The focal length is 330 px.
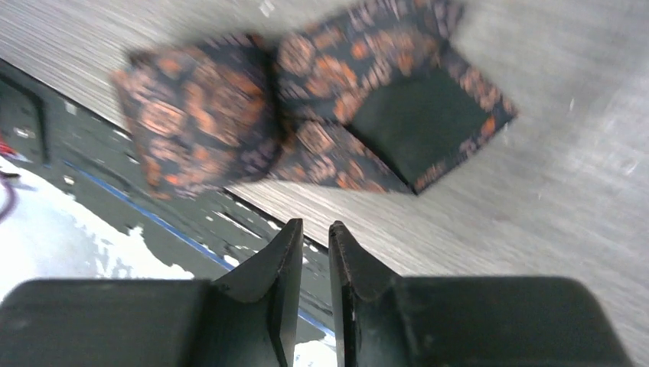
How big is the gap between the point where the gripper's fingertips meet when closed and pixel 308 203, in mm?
48

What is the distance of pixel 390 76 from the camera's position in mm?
148

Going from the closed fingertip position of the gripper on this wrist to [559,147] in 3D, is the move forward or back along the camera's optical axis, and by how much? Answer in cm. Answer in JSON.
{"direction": "back", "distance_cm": 1.9}

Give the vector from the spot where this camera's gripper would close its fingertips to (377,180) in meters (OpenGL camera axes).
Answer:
(0.032, 0.022, -0.021)

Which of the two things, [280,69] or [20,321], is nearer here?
[20,321]

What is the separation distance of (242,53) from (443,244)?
13.3 centimetres

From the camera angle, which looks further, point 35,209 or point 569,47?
point 35,209

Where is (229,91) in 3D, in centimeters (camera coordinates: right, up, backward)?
(-3.8, 4.1, -14.0)

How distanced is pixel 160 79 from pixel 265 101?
0.045 meters

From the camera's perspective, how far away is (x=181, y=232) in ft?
0.857

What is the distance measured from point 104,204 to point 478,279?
13.06 inches

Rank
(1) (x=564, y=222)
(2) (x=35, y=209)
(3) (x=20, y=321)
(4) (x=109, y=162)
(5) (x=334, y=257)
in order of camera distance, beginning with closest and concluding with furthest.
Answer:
1. (3) (x=20, y=321)
2. (5) (x=334, y=257)
3. (1) (x=564, y=222)
4. (4) (x=109, y=162)
5. (2) (x=35, y=209)

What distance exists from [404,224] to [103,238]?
292mm

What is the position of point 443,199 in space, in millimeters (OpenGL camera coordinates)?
(60, -6, -160)

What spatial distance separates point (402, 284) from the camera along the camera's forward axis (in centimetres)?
3.5

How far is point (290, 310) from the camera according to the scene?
9.6 centimetres

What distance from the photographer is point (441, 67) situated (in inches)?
5.42

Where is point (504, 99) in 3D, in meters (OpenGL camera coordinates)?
(0.074, 0.035, -0.132)

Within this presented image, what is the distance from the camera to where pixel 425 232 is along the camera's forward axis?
6.73 inches

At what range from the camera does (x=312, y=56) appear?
0.160m

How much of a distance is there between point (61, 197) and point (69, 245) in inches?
2.66

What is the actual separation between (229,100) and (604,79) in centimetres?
14.2

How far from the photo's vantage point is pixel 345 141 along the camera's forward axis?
17.0 cm

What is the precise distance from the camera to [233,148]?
150mm

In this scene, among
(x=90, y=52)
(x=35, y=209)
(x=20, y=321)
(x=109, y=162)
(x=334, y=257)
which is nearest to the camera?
(x=20, y=321)

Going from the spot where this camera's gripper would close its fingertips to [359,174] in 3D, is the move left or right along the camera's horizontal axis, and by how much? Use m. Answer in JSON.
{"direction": "right", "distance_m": 0.023}
